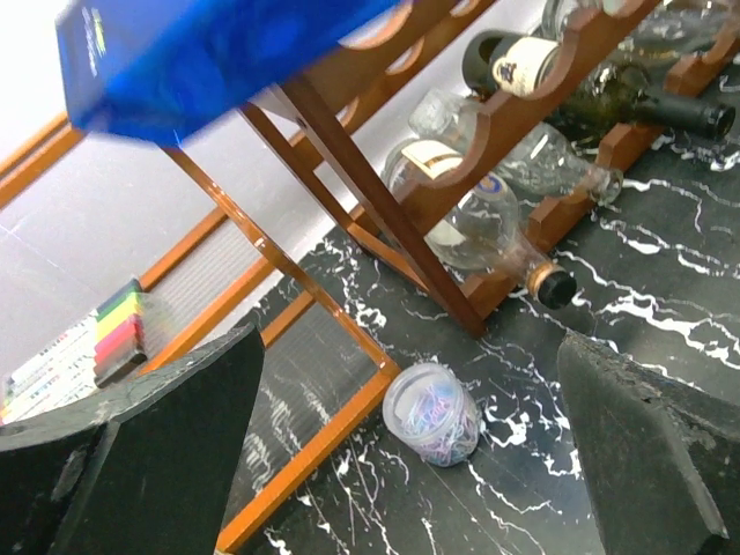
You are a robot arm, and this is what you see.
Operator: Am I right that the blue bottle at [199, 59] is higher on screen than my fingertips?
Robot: Yes.
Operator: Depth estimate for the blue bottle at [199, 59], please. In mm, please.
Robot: About 210 millimeters from the camera.
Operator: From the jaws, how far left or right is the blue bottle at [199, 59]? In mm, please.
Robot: That's 88 millimeters to the left.
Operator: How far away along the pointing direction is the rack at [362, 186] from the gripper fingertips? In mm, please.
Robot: About 163 millimeters along the axis.
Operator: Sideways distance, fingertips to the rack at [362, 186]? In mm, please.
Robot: Just about 30 millimeters to the left.
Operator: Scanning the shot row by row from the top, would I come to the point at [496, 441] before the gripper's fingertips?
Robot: No.
